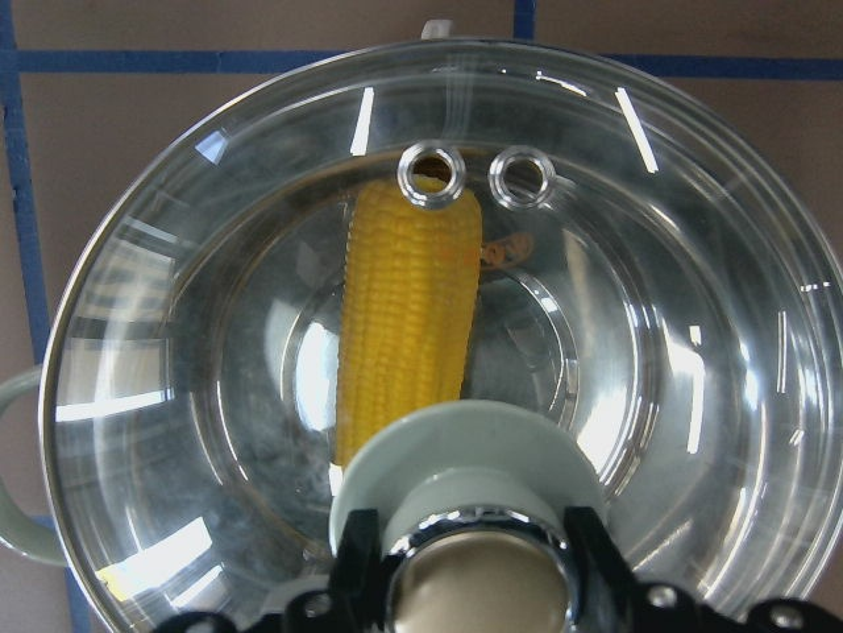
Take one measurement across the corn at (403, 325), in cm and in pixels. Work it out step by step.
Real size: about 4.9 cm
Edge pixels: (341, 321), (469, 331)
Apparent size = sqrt((469 - 341)^2 + (331 - 321)^2) = 128 px
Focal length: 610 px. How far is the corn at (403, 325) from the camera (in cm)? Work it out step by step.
Depth = focal length * real size / apparent size = 610 * 4.9 / 128 = 23.4 cm
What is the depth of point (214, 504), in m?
0.226
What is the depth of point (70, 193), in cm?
29.3
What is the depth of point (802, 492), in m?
0.194
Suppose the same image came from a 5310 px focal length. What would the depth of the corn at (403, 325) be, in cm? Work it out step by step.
Depth = focal length * real size / apparent size = 5310 * 4.9 / 128 = 203.3 cm
